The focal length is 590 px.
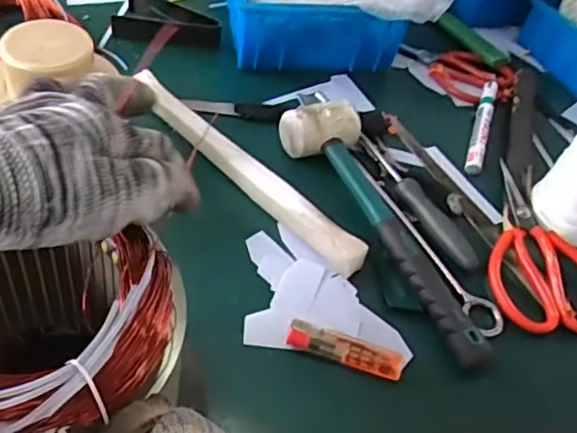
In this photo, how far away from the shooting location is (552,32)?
71.7cm

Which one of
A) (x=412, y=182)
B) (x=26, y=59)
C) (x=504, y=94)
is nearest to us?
(x=26, y=59)

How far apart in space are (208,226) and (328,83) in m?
0.253

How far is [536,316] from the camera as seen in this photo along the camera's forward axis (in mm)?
505

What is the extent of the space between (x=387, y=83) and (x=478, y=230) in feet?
0.762

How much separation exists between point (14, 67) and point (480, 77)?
19.62 inches

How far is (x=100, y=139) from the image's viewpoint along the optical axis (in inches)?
8.57

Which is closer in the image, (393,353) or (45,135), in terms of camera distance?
(45,135)

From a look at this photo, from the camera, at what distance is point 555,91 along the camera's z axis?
71.1cm

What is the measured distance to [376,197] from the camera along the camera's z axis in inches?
21.36

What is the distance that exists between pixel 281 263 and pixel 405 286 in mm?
102

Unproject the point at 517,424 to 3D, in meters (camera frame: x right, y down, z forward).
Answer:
(0.195, 0.178, 0.527)

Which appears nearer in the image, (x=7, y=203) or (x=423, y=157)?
(x=7, y=203)

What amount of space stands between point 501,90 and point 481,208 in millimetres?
185

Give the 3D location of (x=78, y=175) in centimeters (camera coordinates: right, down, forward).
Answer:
(-7.2, -1.4, 19.4)

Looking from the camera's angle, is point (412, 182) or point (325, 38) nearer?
point (412, 182)

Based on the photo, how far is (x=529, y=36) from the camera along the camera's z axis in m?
0.749

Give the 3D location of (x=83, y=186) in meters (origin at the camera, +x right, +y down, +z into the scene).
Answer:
(-0.070, -0.010, 0.195)

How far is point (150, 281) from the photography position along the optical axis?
0.263 m

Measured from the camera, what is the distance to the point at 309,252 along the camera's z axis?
0.503 m

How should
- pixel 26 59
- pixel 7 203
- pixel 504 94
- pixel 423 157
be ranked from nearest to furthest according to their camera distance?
pixel 7 203 < pixel 26 59 < pixel 423 157 < pixel 504 94

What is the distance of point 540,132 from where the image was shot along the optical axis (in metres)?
0.664
